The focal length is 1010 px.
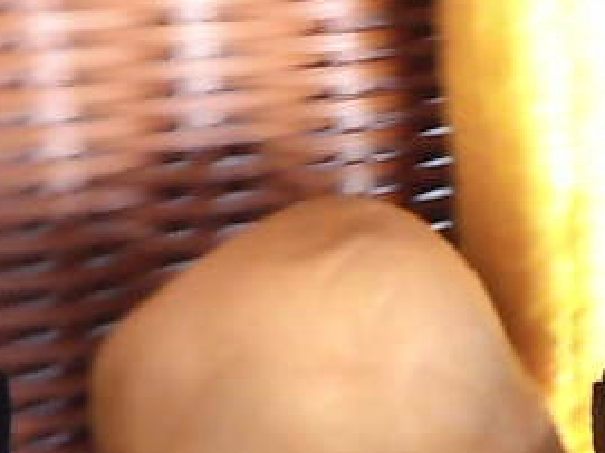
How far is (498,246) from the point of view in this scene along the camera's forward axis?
154 millimetres

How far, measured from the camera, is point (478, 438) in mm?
123

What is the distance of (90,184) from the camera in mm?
156

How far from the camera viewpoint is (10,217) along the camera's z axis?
0.15 metres

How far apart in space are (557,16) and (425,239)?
3.8 centimetres

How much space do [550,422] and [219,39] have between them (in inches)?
3.00

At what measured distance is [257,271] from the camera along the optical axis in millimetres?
129

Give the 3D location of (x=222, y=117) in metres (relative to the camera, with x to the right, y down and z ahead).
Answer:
(-0.013, -0.017, 0.161)

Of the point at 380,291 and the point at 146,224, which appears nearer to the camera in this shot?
the point at 380,291

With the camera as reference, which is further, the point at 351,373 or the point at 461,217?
the point at 461,217

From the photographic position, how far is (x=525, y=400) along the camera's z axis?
5.05 inches

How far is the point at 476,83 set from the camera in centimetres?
15.2

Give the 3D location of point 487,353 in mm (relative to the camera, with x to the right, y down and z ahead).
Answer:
(23, 16, 127)

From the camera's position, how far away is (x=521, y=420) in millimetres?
126

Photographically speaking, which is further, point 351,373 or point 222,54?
point 222,54

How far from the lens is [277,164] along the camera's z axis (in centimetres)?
16.5

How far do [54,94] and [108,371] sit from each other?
45 mm

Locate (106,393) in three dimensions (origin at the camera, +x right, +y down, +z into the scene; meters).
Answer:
(-0.026, 0.022, 0.134)

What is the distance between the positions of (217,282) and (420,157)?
0.06 meters

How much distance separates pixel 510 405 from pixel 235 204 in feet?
0.19

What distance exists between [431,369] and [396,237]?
19 millimetres
